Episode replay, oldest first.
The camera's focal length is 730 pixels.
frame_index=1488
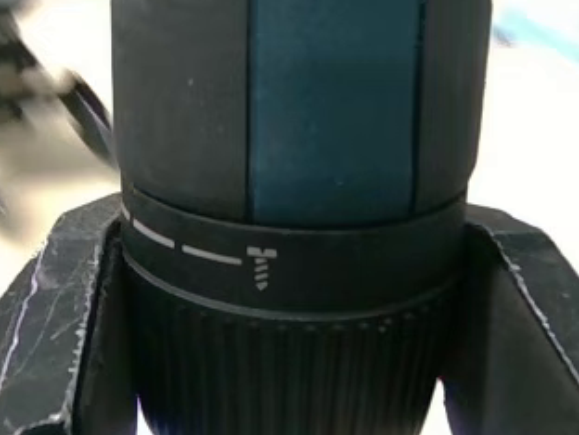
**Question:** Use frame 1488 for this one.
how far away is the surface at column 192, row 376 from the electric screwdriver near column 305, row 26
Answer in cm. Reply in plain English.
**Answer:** The segment joining the electric screwdriver near column 305, row 26 and the surface at column 192, row 376 has a length of 3.8 cm.

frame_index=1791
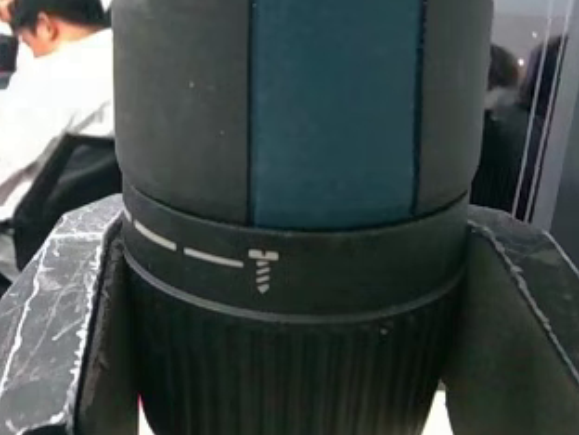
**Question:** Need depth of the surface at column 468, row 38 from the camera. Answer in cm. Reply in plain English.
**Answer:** Along the camera's viewing axis, the surface at column 468, row 38 is 7.0 cm out.

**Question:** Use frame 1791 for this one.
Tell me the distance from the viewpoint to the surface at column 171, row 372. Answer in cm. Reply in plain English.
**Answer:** The depth of the surface at column 171, row 372 is 8.1 cm.

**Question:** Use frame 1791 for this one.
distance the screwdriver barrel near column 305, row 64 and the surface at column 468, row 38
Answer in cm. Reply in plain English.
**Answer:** The screwdriver barrel near column 305, row 64 and the surface at column 468, row 38 are 1.7 cm apart.

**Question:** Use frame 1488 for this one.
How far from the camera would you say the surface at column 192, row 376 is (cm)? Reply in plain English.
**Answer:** From where the picture was taken, the surface at column 192, row 376 is about 7.8 cm away.

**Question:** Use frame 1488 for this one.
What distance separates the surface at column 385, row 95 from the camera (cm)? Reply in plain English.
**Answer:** The surface at column 385, row 95 has a depth from the camera of 6.5 cm.

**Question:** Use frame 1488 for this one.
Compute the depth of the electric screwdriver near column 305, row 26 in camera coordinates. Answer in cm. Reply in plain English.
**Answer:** The estimated depth of the electric screwdriver near column 305, row 26 from the camera is 6.2 cm.

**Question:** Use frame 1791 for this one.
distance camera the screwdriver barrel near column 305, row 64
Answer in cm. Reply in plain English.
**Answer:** From where the picture was taken, the screwdriver barrel near column 305, row 64 is about 6.5 cm away.

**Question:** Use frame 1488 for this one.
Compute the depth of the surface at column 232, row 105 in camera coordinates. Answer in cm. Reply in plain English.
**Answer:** In camera coordinates, the surface at column 232, row 105 has a depth of 6.5 cm.

